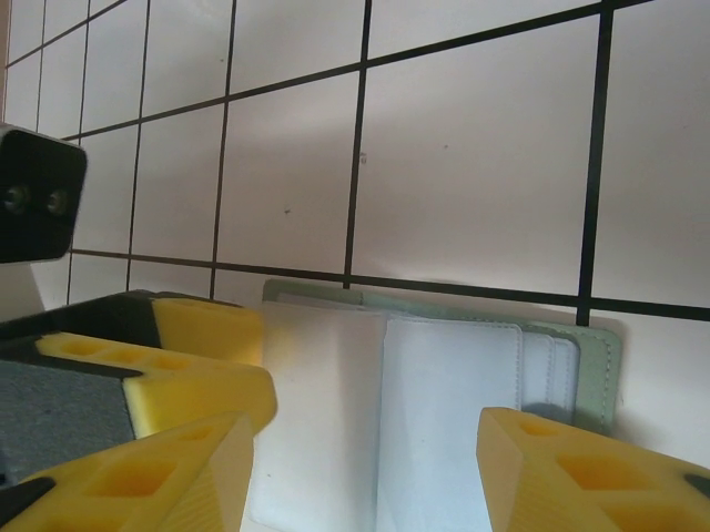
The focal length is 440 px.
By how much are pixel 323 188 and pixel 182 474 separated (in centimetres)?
16.6

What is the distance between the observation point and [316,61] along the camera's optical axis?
0.723 ft

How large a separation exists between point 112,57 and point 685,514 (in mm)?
427

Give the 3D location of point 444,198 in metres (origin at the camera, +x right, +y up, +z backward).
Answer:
(0.036, 0.029, -0.178)

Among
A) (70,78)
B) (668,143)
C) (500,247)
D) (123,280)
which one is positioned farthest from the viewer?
(70,78)

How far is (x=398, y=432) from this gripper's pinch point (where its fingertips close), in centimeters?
9.9

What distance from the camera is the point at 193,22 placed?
284mm

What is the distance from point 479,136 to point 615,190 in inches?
2.06

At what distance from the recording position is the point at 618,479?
0.068 meters

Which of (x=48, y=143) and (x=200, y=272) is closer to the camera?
(x=48, y=143)

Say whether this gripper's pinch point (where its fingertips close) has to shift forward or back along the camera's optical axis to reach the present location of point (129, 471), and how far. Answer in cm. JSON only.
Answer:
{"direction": "back", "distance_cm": 2.2}

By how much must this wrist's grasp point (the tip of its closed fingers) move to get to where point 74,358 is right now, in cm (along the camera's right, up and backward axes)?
(-7.3, 1.2, -1.7)

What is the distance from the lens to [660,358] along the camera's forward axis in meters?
0.134

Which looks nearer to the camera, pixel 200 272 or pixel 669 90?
pixel 669 90

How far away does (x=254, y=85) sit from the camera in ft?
0.811

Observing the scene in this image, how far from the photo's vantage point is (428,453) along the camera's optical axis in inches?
6.96

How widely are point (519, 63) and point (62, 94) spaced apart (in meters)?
0.419

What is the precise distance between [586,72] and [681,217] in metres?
0.058

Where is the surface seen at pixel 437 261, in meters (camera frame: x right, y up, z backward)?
(0.034, 0.004, -0.179)

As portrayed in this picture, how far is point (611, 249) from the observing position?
143 mm

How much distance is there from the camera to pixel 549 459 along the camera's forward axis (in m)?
0.068

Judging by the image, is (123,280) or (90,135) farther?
(90,135)

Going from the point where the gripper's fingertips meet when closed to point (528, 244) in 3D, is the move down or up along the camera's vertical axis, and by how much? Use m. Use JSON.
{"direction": "up", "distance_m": 0.044}

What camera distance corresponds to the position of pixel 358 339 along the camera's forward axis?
0.199 metres

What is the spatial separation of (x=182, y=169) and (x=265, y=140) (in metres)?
0.078

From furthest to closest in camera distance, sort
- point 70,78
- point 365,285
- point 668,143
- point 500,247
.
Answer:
point 70,78, point 365,285, point 500,247, point 668,143

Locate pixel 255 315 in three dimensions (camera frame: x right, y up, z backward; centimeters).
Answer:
(-4.3, -1.9, -19.1)
